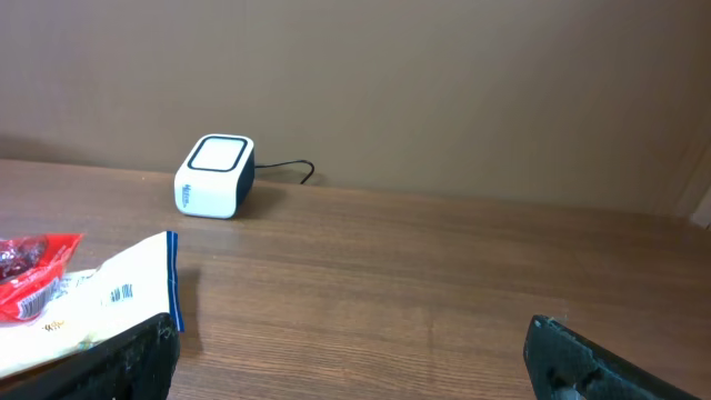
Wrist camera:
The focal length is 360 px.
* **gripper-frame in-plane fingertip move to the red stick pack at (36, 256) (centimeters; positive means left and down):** (+27.9, +10.5)
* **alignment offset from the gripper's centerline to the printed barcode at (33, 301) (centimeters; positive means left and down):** (+25.0, +11.8)
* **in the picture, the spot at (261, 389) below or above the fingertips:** below
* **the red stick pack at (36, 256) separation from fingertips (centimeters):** 35.4
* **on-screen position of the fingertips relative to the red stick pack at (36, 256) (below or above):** below
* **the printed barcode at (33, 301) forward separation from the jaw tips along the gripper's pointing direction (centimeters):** 14.7
